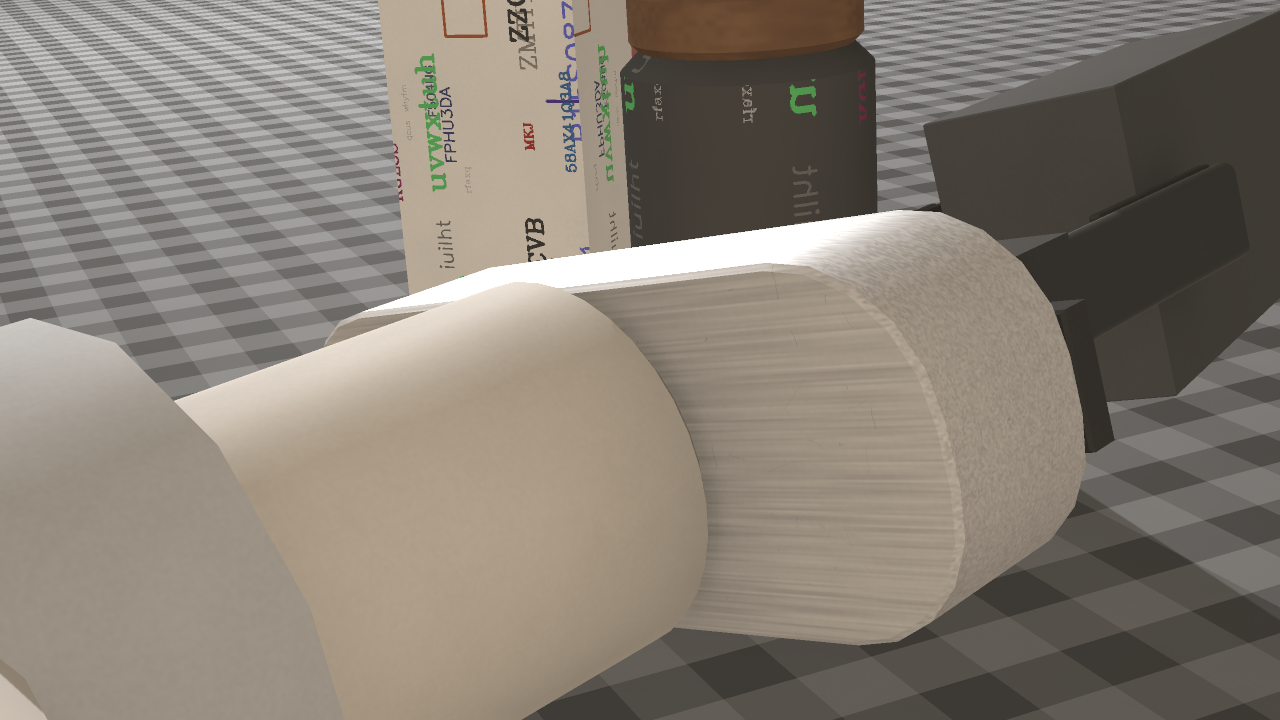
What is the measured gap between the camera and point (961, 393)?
200mm

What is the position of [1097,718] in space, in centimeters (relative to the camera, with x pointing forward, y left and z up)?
(34.6, -9.4, -7.3)

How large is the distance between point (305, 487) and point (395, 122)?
0.995ft

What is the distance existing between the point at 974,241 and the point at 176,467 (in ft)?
0.344

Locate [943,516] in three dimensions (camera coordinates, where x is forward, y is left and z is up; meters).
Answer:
(0.200, -0.036, -0.019)

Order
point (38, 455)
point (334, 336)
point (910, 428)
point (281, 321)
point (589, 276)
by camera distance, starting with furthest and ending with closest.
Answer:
point (281, 321), point (334, 336), point (589, 276), point (910, 428), point (38, 455)

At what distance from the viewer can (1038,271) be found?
24.6 centimetres

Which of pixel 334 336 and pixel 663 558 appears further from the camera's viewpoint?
pixel 334 336

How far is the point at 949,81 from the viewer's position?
1.084 meters

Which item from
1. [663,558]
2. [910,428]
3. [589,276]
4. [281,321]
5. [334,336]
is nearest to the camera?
[910,428]

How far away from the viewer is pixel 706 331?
219 mm

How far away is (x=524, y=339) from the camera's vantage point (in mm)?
219

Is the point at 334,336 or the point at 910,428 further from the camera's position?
the point at 334,336

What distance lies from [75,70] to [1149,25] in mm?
851

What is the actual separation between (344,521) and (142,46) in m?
1.418

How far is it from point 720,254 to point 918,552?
0.165 ft

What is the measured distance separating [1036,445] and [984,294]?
0.065 ft

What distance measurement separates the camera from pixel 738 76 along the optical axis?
0.374m

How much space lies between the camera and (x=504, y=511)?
0.201m

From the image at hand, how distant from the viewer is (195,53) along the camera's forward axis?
144.4 cm

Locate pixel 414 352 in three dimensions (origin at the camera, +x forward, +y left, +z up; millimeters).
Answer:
(213, 28, 1)

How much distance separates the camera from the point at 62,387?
17.1 centimetres
